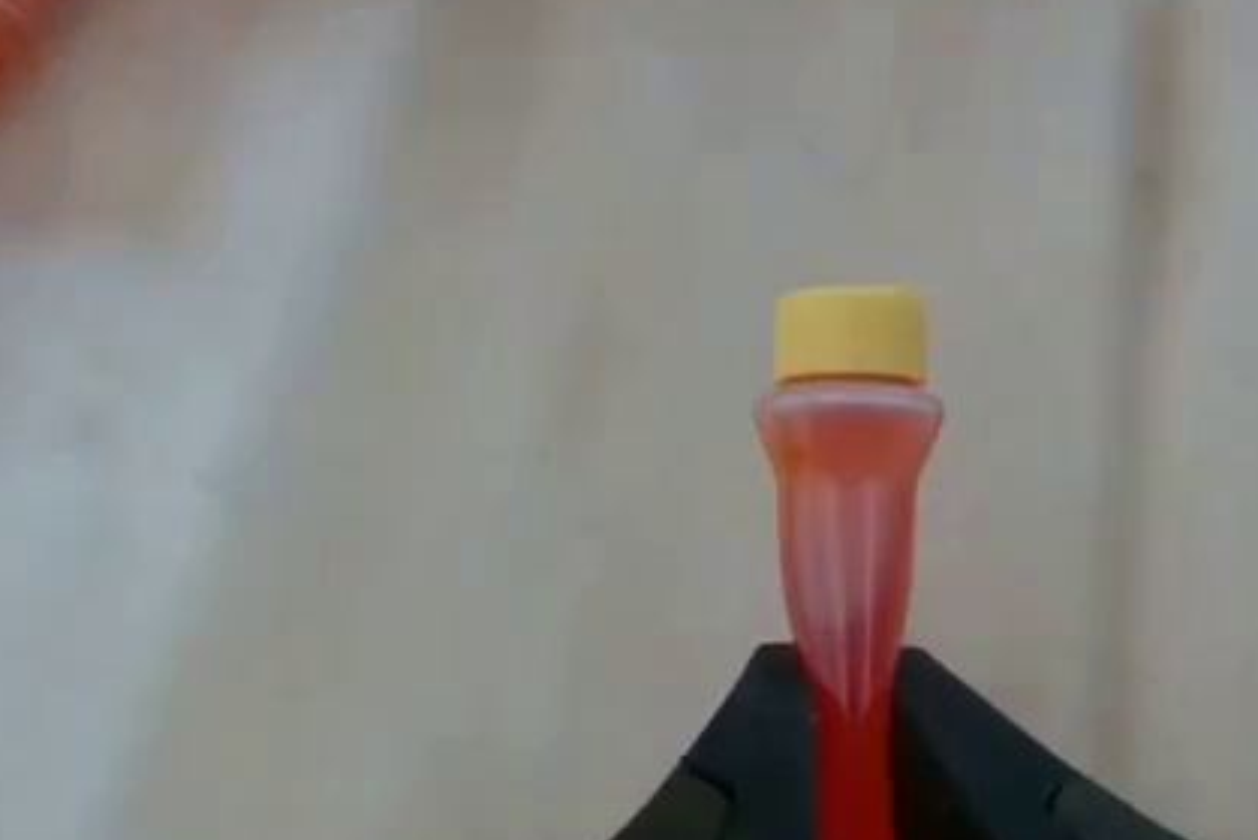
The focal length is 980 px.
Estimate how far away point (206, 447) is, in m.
0.221
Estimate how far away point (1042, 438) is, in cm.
16.4
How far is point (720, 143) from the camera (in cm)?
21.0
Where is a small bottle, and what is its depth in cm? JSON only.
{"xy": [847, 413], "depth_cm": 9.9}
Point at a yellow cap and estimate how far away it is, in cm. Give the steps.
Pixel: (853, 323)
Edge pixels: (777, 334), (922, 334)
Size in the image = 922 − 777 = 145 px
True size ≈ 1.5 cm
Distance from the camera = focal length × true size ÷ size in the image = 980 × 1.5 ÷ 145 = 10.1 cm
